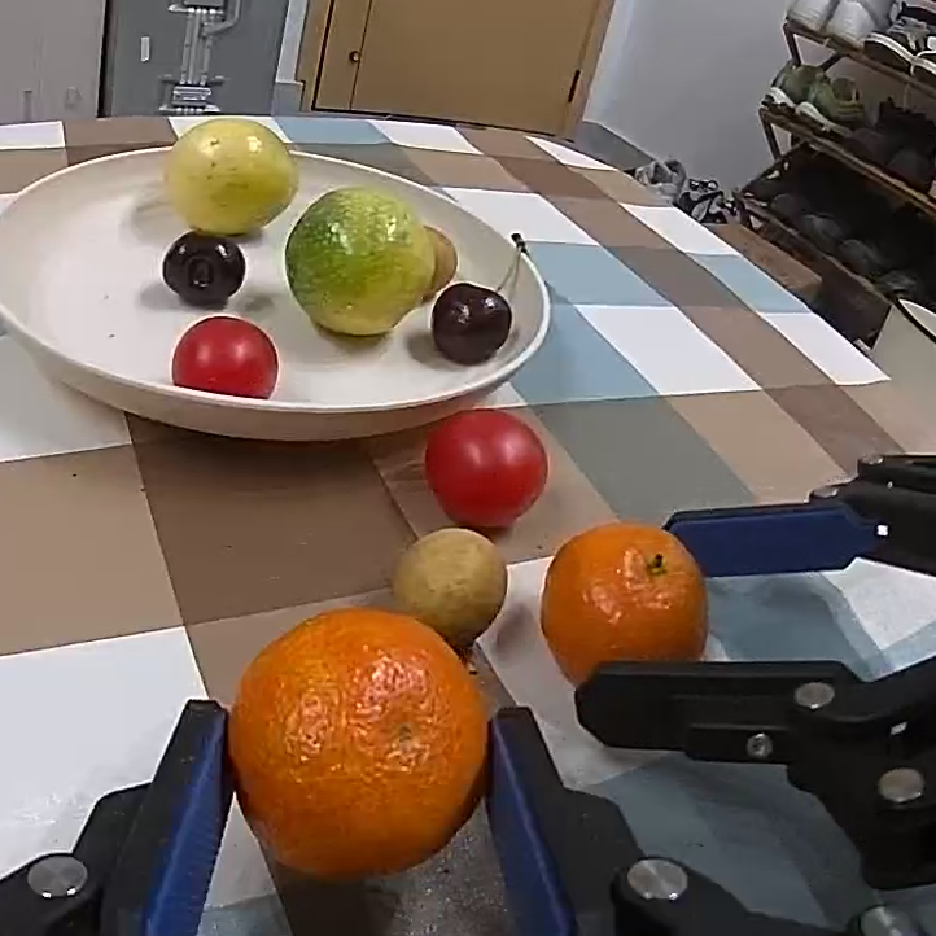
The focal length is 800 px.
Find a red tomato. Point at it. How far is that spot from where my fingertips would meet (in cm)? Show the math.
Where the fingertips would meet: pixel (355, 726), depth ≈ 13.1 cm
Red tomato: pixel (482, 463), depth ≈ 19.7 cm
Ahead = object depth − fingertip depth = 19.7 − 13.1 = 6.6 cm
Right of the fingertips ≈ 3.2 cm
Down from the fingertips ≈ -4.8 cm
Straight-line distance = √(ahead² + right² + down²) = √(6.6² + 3.2² + (-4.8)²) = 8.8 cm
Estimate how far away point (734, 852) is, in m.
0.153
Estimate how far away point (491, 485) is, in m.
0.197
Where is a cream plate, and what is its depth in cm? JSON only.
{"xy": [71, 258], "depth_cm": 27.2}
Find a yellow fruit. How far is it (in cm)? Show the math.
Position in the image: (446, 580)
Opposite edges: (408, 549), (498, 612)
Size in the image = √((498 − 408)² + (612 − 549)²) = 110 px
True size ≈ 2.4 cm
Distance = focal length × true size / size in the image = 800 × 2.4 / 110 = 17.5 cm
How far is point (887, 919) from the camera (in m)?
0.064
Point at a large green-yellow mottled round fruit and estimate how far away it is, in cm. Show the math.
Position in the image: (361, 258)
Opposite edges: (310, 207), (405, 314)
Size in the image = √((405 − 310)² + (314 − 207)²) = 143 px
True size ≈ 4.5 cm
Distance = focal length × true size / size in the image = 800 × 4.5 / 143 = 25.2 cm
